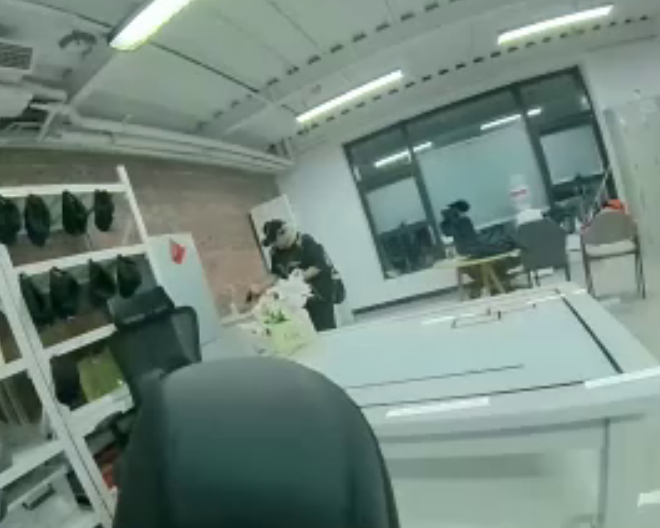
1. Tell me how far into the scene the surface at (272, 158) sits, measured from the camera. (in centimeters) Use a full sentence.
The surface at (272, 158) is at a depth of 515 cm.
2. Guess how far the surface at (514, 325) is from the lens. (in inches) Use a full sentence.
The distance between the lens and the surface at (514, 325) is 26 in.
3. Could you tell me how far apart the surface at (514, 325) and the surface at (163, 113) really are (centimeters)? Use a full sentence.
The surface at (514, 325) and the surface at (163, 113) sit about 390 cm from each other.
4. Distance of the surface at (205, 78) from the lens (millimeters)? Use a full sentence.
The surface at (205, 78) lies at roughly 3327 mm from the camera.
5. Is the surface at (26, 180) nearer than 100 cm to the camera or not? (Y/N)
N
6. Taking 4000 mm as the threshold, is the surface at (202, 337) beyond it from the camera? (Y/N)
N
